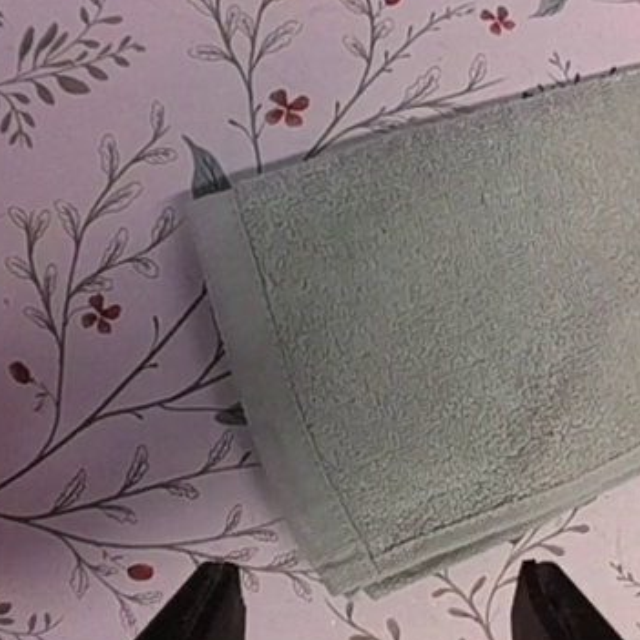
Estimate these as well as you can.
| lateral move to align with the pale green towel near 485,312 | right: 3.3 centimeters |
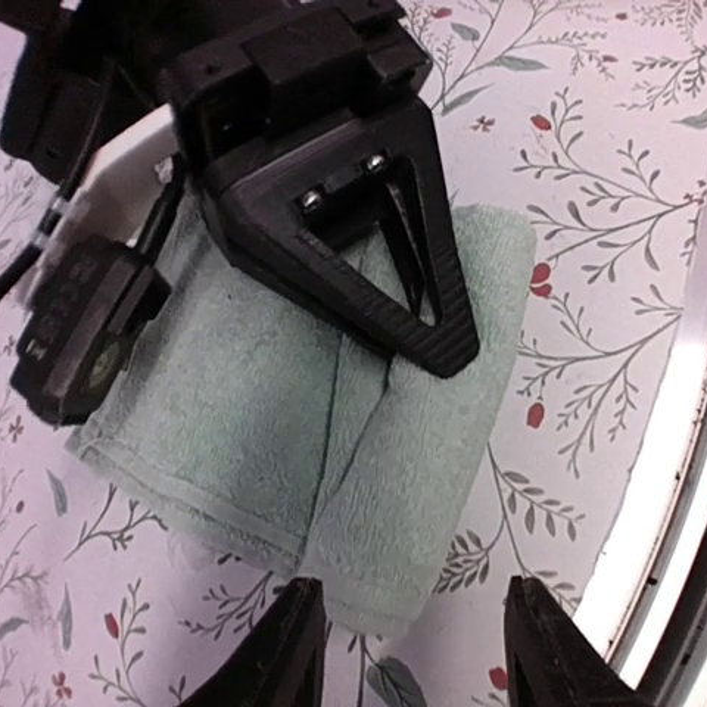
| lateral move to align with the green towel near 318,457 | left: 3.3 centimeters |
